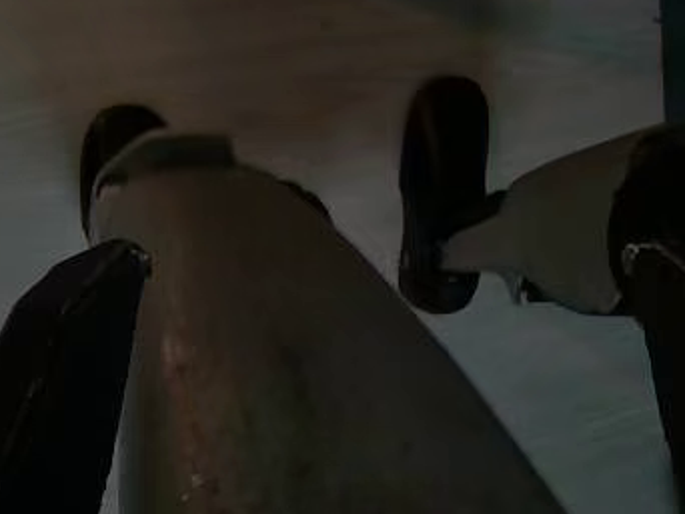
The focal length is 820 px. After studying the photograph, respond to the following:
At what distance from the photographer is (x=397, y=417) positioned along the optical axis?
0.138 metres

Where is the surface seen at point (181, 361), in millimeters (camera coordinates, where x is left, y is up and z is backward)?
(29, -19, -151)

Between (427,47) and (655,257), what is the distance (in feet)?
1.691

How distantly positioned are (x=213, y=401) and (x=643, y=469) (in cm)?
66.8

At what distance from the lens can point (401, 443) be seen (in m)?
0.134

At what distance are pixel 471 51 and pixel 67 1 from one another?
294 mm

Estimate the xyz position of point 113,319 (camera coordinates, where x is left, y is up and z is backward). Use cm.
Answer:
(2.8, -0.7, -9.9)

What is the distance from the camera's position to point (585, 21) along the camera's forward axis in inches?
24.59

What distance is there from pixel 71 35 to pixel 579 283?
1.194ft

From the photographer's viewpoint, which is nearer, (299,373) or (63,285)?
(63,285)

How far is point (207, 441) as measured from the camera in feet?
0.441

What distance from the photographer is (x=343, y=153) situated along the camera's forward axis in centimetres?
60.1

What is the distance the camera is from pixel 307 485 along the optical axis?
0.125 m

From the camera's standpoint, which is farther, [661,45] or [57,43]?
[661,45]

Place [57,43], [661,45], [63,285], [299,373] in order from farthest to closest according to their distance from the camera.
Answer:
[661,45], [57,43], [299,373], [63,285]

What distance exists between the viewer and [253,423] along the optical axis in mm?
135

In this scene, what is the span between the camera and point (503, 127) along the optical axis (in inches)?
24.60

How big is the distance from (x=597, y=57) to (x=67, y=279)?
0.609 m

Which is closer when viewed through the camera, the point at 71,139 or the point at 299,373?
the point at 299,373

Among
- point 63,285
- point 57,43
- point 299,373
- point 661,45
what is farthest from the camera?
point 661,45

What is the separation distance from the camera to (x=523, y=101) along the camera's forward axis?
2.050 feet

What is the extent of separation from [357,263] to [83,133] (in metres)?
0.405

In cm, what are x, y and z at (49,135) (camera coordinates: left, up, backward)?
(19.8, 8.2, -54.2)
